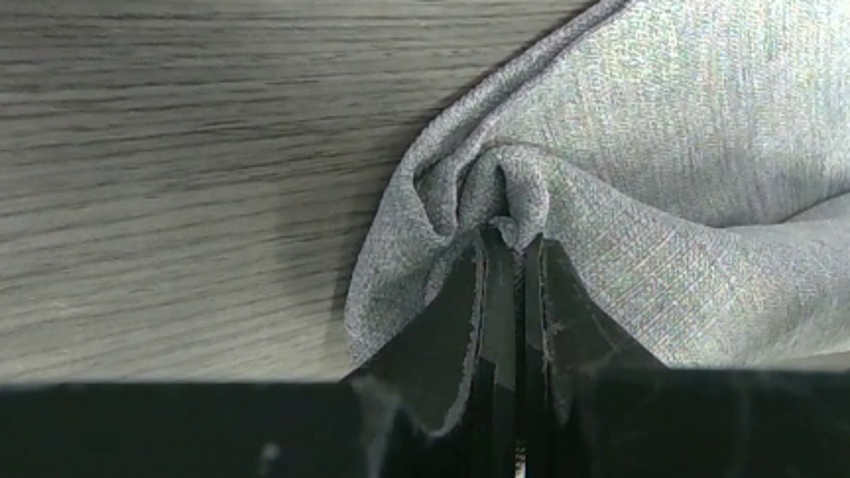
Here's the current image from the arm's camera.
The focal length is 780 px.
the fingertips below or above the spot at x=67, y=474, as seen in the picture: above
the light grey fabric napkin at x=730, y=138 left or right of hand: right
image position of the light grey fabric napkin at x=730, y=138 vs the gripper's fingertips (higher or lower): higher
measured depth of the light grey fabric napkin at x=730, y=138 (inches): 7.4
